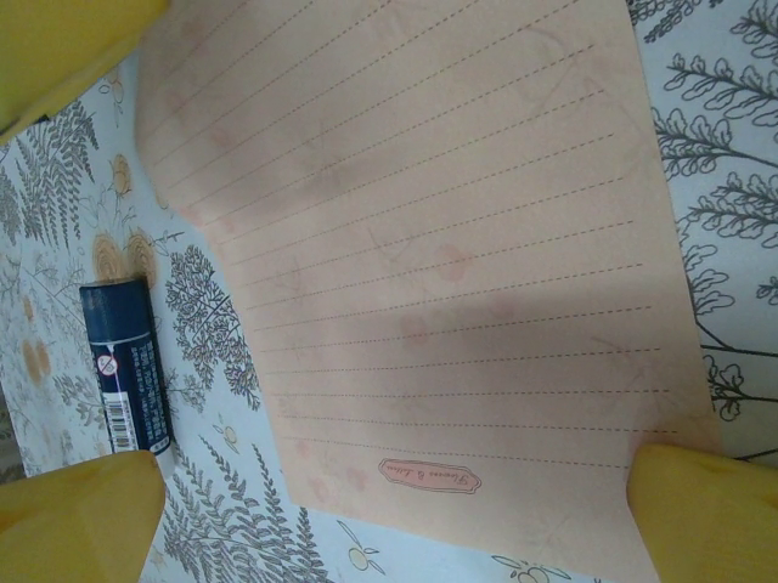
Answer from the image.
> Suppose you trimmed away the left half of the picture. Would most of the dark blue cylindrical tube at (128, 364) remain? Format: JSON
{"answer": "no"}
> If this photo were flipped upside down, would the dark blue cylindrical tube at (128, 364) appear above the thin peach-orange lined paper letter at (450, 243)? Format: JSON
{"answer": "yes"}
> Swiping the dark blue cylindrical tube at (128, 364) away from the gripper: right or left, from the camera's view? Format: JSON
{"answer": "left"}
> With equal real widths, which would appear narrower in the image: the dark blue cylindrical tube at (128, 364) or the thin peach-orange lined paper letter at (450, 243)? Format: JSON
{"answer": "the dark blue cylindrical tube"}
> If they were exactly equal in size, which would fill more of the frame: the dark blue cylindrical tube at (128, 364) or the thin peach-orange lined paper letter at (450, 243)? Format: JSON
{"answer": "the thin peach-orange lined paper letter"}
